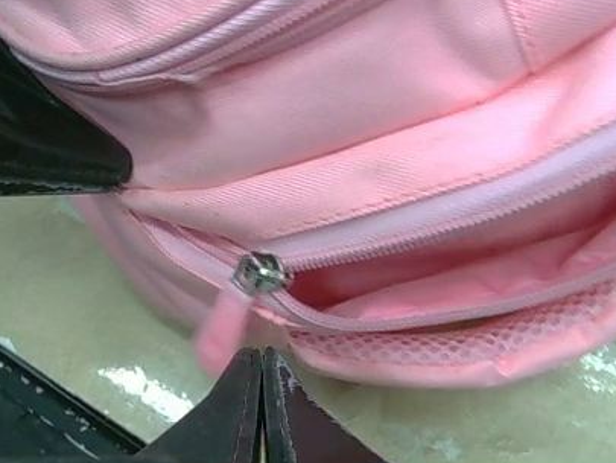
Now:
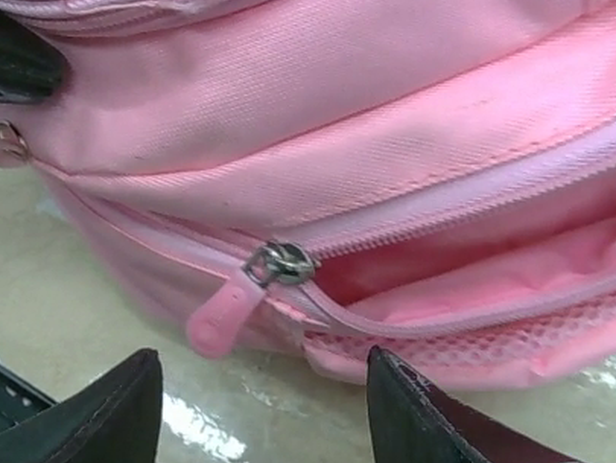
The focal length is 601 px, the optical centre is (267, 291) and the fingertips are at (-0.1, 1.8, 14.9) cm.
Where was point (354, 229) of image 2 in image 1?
[321, 246]
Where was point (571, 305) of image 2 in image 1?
[522, 310]
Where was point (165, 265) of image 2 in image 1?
[171, 263]
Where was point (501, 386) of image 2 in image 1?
[468, 384]
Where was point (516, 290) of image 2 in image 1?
[480, 293]
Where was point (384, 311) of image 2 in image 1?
[360, 311]
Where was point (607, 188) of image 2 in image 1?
[579, 202]
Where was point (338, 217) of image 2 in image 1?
[307, 232]
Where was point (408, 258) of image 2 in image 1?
[385, 266]
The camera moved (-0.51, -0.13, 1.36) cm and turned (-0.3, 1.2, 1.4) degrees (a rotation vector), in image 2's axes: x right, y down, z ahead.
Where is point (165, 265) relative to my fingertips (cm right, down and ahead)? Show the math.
In image 1: (171, 263)
Lens distortion: small
With the camera's turn undone = (171, 263) rotated by (0.3, -1.2, -1.4) degrees = (157, 262)
Disparity in x = 157 - 165 = -8 px, too small to triangulate
Depth by eye ≈ 16.1 cm
Right of the camera = (x - centre x) * depth / focal length = (165 - 267) * 16.1 / 601 = -2.7 cm
Down from the camera = (y - centre y) * depth / focal length = (265 - 291) * 16.1 / 601 = -0.7 cm
From the fingertips = (right, down, depth) - fingertips = (-2.7, -0.7, 16.1) - (-0.1, 1.8, 14.9) = (-2.6, -2.5, 1.2) cm
Would the fingertips close on that exact spot? no
